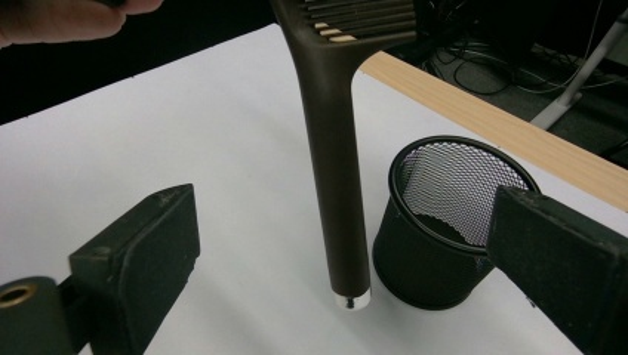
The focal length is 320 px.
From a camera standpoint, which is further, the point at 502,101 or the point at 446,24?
the point at 446,24

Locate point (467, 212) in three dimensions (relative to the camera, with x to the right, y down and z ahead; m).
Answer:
(0.120, 0.028, 0.251)

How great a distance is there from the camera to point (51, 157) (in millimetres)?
336

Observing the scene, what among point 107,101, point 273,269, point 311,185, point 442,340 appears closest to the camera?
point 442,340

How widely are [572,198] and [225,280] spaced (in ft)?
1.08

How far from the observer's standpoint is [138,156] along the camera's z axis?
339mm

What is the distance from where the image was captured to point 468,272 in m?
0.19

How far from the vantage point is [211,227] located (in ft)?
0.93

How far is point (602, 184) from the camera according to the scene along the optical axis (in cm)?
34.8

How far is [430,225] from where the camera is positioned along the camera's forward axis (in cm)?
27.7

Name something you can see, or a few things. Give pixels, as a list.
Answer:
- round black wire-mesh cup (440, 222)

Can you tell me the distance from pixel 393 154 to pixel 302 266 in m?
0.16

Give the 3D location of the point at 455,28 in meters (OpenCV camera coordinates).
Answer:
(0.789, -0.824, 1.777)

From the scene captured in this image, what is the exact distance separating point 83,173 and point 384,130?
1.051 ft

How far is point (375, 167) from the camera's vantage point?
13.06 inches

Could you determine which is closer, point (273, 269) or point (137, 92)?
point (273, 269)

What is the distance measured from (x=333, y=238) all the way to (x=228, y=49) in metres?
0.43

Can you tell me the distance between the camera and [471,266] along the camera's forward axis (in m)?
0.19
